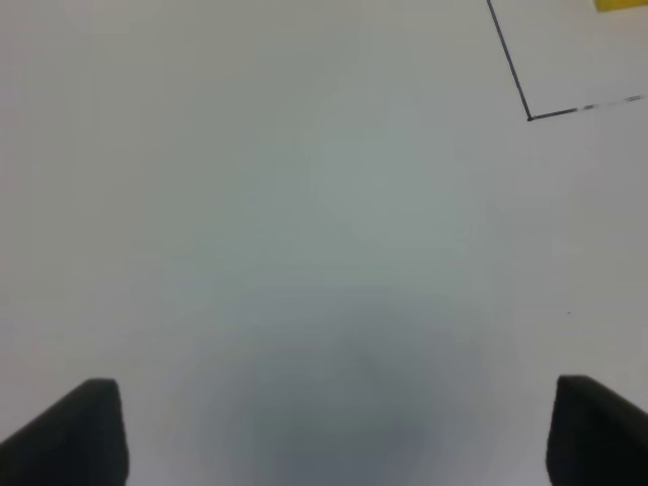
Q1. What's the camera's distance to the point at (60,130) (centimetres)? A rough figure will do.
A1. approximately 48 cm

Q2. What's the camera's distance to the point at (20,221) (centimetres)? A rough figure will do.
A2. approximately 46 cm

Q3. What's the camera's distance to the point at (606,226) (centimetres)? A rough figure will do.
A3. approximately 42 cm

